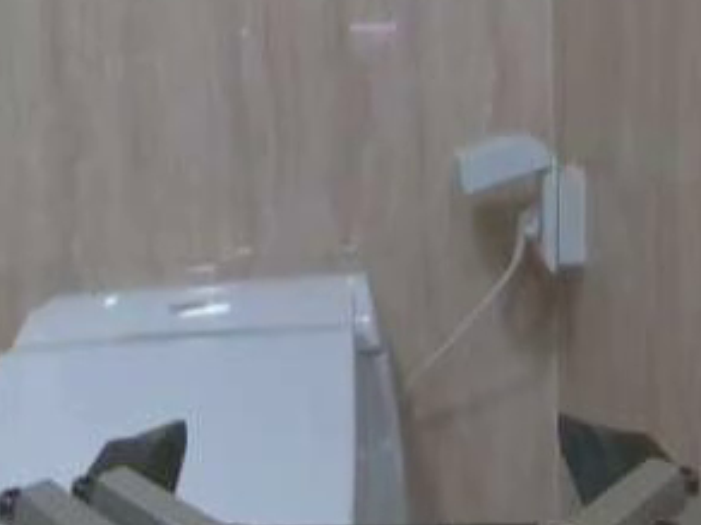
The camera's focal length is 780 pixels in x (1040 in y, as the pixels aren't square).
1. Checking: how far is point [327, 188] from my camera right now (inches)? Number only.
44.4
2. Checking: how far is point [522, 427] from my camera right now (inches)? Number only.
45.1
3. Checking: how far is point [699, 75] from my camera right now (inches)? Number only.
25.5
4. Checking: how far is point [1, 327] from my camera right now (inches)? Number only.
44.6
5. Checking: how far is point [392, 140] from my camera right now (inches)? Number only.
44.0
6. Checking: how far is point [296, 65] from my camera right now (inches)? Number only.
43.5
